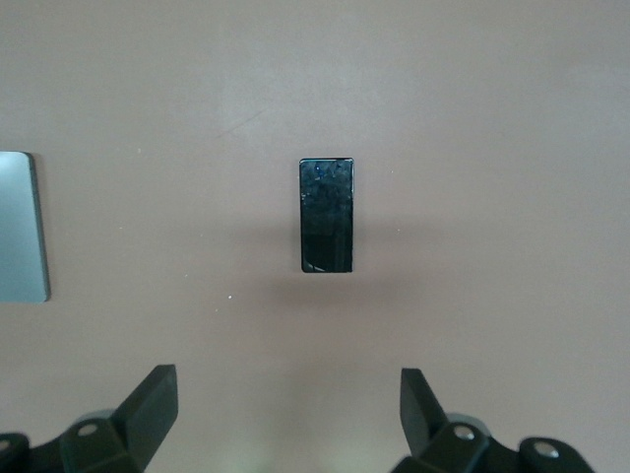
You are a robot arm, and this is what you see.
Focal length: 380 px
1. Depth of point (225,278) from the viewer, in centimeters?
54.4cm
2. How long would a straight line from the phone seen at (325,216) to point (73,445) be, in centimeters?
42.9cm
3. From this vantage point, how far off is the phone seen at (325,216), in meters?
0.516m
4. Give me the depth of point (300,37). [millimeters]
478mm
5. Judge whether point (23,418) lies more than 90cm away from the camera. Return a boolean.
false
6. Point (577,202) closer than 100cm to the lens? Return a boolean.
true
